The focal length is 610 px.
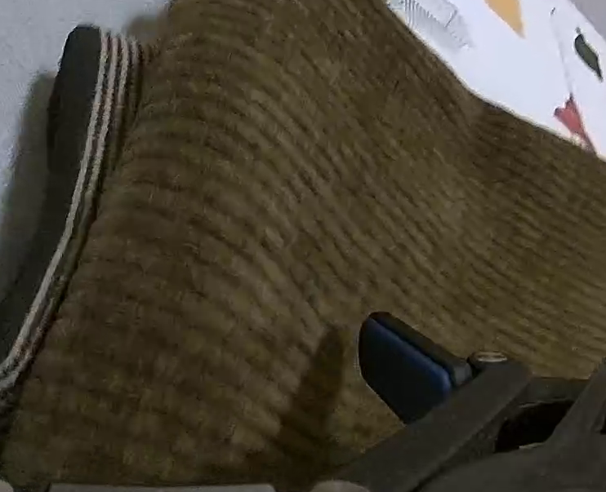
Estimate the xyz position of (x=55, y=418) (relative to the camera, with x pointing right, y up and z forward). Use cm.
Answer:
(-4.3, -3.2, 10.1)

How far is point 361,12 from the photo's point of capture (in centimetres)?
20.8

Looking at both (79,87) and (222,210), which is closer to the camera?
(222,210)

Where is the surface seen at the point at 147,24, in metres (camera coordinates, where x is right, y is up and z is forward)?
(-0.063, 0.092, 0.235)

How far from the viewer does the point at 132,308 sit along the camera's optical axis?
0.121 m

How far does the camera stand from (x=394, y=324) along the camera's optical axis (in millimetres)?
136

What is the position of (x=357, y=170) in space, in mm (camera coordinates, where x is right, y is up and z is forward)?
(17, 23, 188)

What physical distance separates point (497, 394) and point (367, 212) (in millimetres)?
104

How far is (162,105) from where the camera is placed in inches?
5.64

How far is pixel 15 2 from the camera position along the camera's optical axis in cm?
19.9

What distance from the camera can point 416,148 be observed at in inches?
8.91

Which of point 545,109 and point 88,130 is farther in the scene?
point 545,109

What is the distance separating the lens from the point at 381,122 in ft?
0.681

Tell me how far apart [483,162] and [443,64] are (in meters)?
0.047

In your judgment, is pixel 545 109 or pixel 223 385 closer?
pixel 223 385

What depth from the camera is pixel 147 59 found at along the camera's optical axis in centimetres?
16.4

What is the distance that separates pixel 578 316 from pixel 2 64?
10.91 inches

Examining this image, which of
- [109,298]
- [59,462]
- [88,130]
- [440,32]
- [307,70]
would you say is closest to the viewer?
[59,462]

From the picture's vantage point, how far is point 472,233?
0.250 m

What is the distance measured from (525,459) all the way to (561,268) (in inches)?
8.99

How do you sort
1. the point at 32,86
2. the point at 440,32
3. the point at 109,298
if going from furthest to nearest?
the point at 440,32 > the point at 32,86 > the point at 109,298

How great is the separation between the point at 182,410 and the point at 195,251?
3.5 centimetres

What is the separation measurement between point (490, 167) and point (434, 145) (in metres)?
0.045
